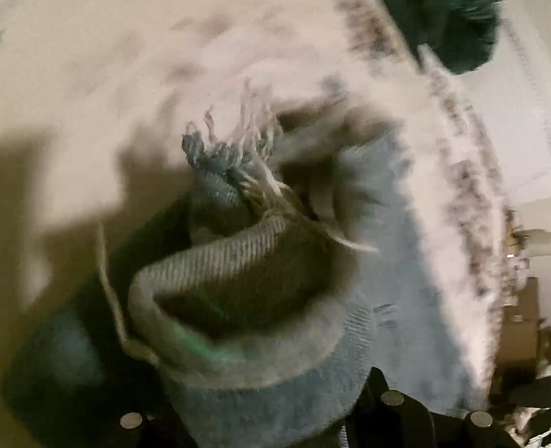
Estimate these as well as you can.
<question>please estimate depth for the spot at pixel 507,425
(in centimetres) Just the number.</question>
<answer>88.6</answer>
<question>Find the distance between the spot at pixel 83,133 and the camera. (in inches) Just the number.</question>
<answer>4.1</answer>
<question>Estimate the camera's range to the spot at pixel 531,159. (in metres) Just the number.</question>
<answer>1.068</answer>
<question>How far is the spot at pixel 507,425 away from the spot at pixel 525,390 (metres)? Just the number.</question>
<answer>0.249</answer>
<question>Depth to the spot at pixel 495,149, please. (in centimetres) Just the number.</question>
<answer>118.2</answer>
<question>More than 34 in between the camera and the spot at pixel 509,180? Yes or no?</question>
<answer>Yes</answer>
